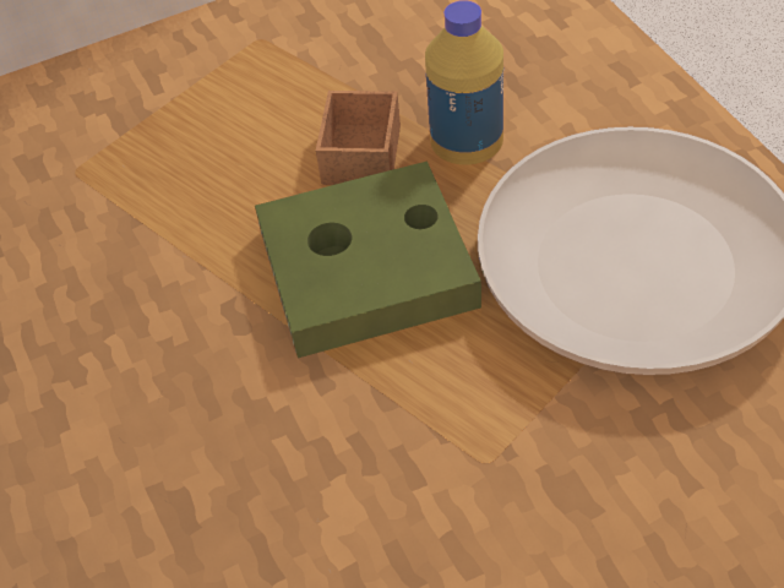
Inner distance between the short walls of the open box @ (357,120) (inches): 2.7 inches
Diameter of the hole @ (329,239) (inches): 1.4 inches
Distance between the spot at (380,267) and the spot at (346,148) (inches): 5.2 inches
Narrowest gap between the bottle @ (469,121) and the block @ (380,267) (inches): 1.4 inches
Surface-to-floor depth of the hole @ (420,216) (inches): 1.0 inches
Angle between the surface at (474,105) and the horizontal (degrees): 90°
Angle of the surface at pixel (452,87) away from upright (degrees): 0°
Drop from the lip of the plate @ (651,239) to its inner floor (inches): 1.3 inches
